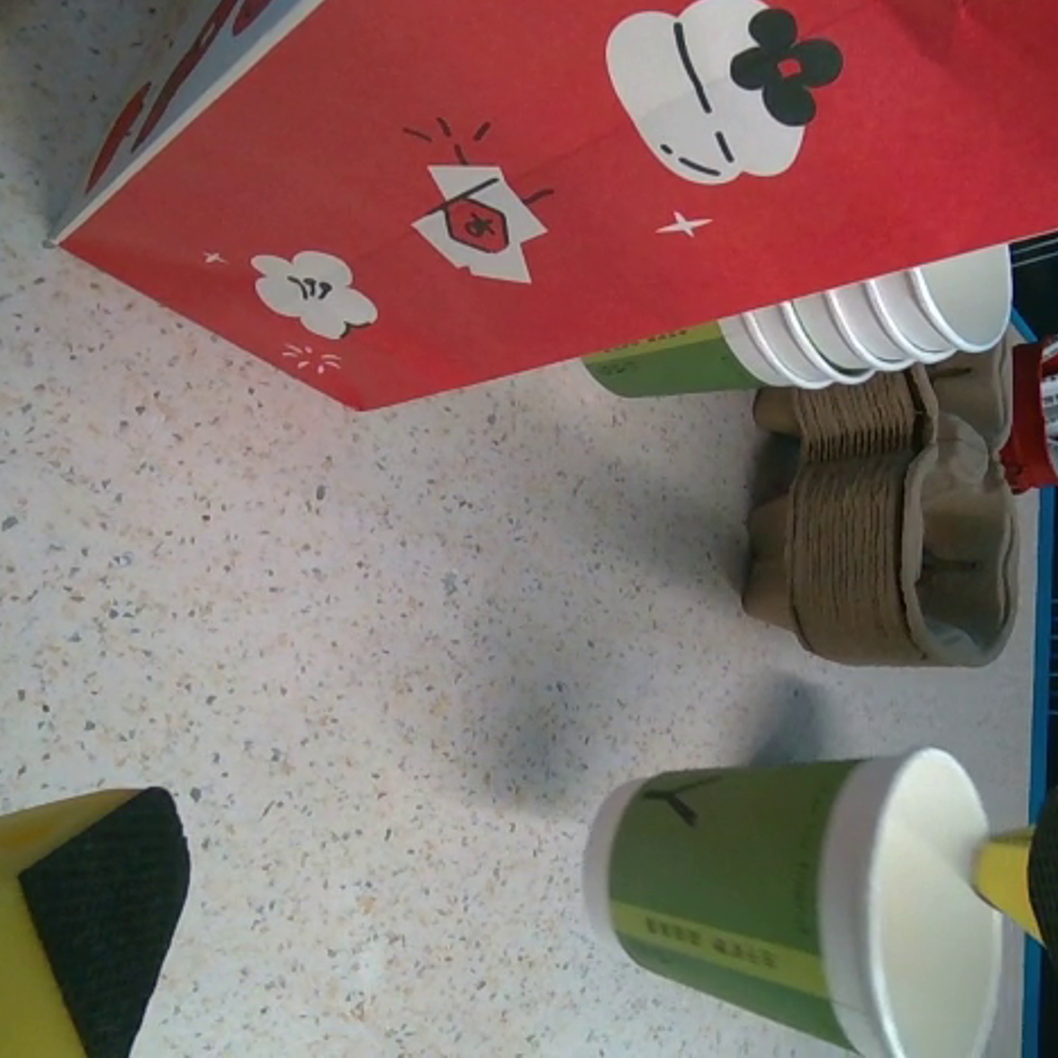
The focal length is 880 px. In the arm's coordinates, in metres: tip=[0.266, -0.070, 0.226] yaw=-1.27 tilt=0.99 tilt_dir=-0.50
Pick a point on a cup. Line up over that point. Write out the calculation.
Cup: at (776, 900)
Where the gripper would land: (31, 718)
Gap right in the picture: about 0.143 m
Gap up in the picture: about -0.046 m
Picture right, in the arm's axes = (cos(yaw), sin(yaw)) = (cos(-1.27), sin(-1.27)) = (0.296, -0.955)
Picture up, in the arm's axes = (-sin(yaw), cos(yaw)) = (0.955, 0.296)
Move = gap right * picture right + gap up * picture up = 0.143 * (0.296, -0.955) + (-0.046) * (0.955, 0.296) = (-0.002, -0.150) m
Target = tip + move = (0.266, -0.070) + (-0.002, -0.150) = (0.264, -0.220) m
Length of the move = sqrt((-0.002)^2 + (-0.150)^2) = 0.150 m
Lined up to begin with (within 0.02 m)? 0.150 >= 0.02, so no
